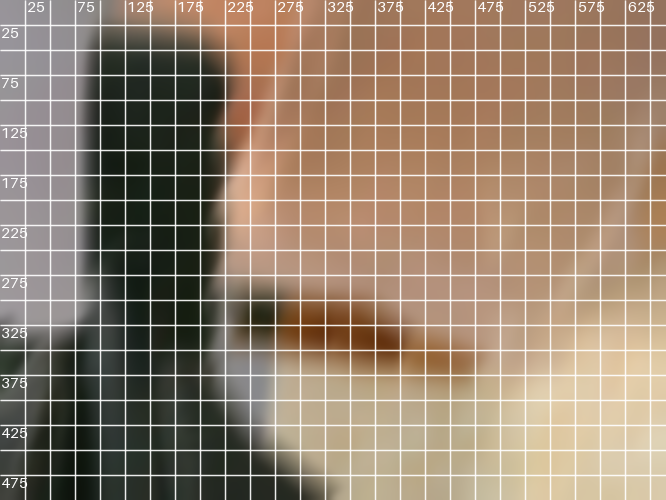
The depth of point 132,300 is 142 mm.
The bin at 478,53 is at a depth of 345 mm.
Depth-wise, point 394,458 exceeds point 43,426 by 576 mm.
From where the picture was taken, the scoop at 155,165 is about 175 mm away.
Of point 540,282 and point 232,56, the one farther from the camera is point 232,56.
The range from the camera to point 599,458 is 528 mm.
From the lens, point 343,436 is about 738 mm away.
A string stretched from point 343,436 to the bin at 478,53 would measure 445 mm.
